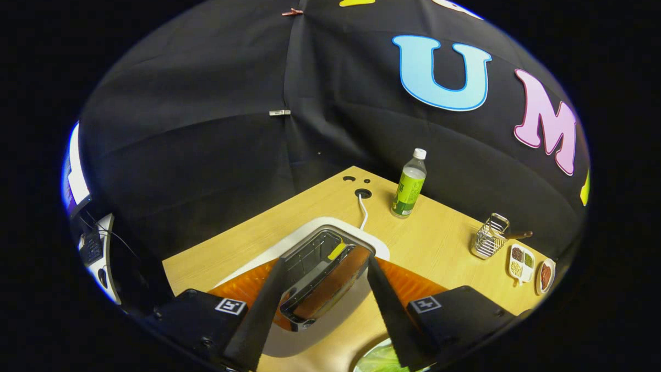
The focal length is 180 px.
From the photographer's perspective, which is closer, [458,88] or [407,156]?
[458,88]

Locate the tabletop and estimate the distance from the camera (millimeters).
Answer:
[441,231], 412 millimeters

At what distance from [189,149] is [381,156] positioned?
72.3 cm

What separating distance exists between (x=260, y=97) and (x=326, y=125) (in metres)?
0.322

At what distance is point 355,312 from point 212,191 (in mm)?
677

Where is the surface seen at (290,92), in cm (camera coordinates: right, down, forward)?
(-18.0, -48.5, 69.6)

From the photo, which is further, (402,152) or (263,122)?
(263,122)

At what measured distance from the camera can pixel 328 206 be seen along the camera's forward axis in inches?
20.19

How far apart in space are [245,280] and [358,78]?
734 mm

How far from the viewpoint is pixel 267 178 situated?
80.7 cm

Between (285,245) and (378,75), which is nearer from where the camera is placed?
(285,245)

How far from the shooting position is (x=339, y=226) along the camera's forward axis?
0.732ft

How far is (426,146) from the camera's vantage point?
21.00 inches

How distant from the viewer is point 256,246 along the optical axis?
14.39 inches

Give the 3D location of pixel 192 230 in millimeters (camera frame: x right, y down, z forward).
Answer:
(-583, 210, 574)

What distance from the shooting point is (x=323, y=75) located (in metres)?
0.645

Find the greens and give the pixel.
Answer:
(380,364)

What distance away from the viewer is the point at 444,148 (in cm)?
49.2

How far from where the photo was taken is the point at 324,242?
215mm

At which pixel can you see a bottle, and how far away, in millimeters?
(409, 185), 424 millimeters

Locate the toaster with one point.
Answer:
[325, 270]
